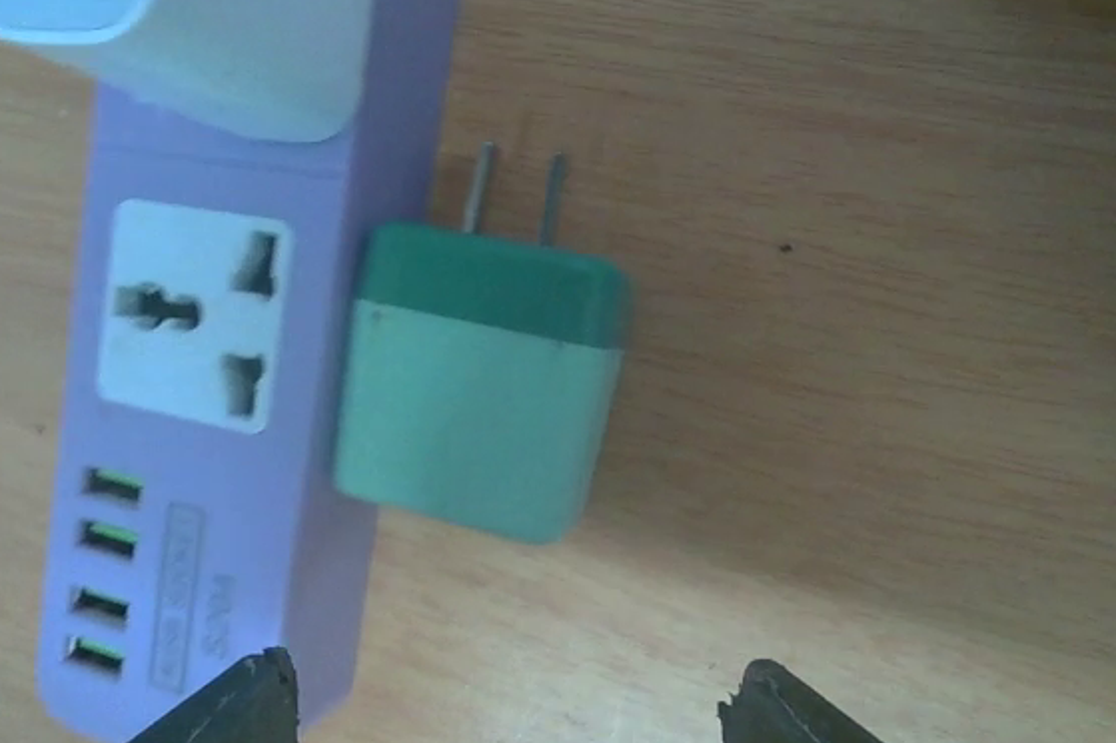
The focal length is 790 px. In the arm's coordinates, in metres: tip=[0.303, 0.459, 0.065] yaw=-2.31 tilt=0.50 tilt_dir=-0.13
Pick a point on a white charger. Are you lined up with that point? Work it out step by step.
White charger: at (176, 32)
Where the gripper would land: (596, 598)
Error right in the image ≈ -0.034 m
Error up in the image ≈ 0.077 m
Image right, in the arm's axes = (cos(yaw), sin(yaw)) = (cos(-2.31), sin(-2.31)) = (-0.674, -0.739)
Image up, in the arm's axes = (-sin(yaw), cos(yaw)) = (0.739, -0.674)
Move = error right * image right + error up * image up = -0.034 * (-0.674, -0.739) + 0.077 * (0.739, -0.674) = (0.080, -0.027) m
New position = tip + move = (0.303, 0.459) + (0.080, -0.027) = (0.383, 0.432) m
Distance to move = sqrt(0.080^2 + (-0.027)^2) = 0.084 m
Lined up (within 0.02 m)? 0.084 >= 0.02, so no
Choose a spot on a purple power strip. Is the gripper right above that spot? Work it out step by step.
Purple power strip: at (224, 530)
Where the gripper would land: (596, 598)
Error right in the image ≈ -0.055 m
Error up in the image ≈ 0.015 m
Image right, in the arm's axes = (cos(yaw), sin(yaw)) = (cos(-2.31), sin(-2.31)) = (-0.674, -0.739)
Image up, in the arm's axes = (-sin(yaw), cos(yaw)) = (0.739, -0.674)
Move = error right * image right + error up * image up = -0.055 * (-0.674, -0.739) + 0.015 * (0.739, -0.674) = (0.048, 0.031) m
New position = tip + move = (0.303, 0.459) + (0.048, 0.031) = (0.351, 0.490) m
Distance to move = sqrt(0.048^2 + 0.031^2) = 0.057 m
Lined up (within 0.02 m)? 0.057 >= 0.02, so no
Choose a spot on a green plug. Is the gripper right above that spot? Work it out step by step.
Green plug: at (484, 400)
Where the gripper would land: (596, 598)
Error right in the image ≈ -0.012 m
Error up in the image ≈ 0.037 m
Image right, in the arm's axes = (cos(yaw), sin(yaw)) = (cos(-2.31), sin(-2.31)) = (-0.674, -0.739)
Image up, in the arm's axes = (-sin(yaw), cos(yaw)) = (0.739, -0.674)
Move = error right * image right + error up * image up = -0.012 * (-0.674, -0.739) + 0.037 * (0.739, -0.674) = (0.035, -0.016) m
New position = tip + move = (0.303, 0.459) + (0.035, -0.016) = (0.338, 0.443) m
Distance to move = sqrt(0.035^2 + (-0.016)^2) = 0.038 m
Lined up (within 0.02 m)? 0.038 >= 0.02, so no
